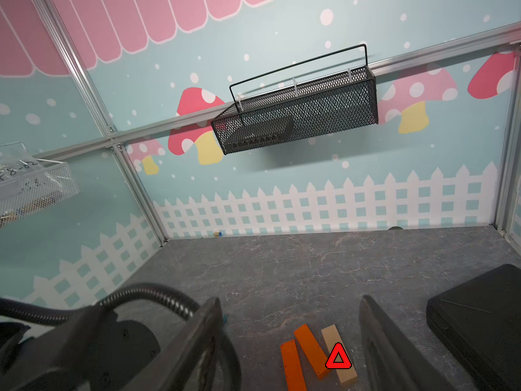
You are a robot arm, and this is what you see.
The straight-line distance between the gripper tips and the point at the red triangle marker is 38 cm.
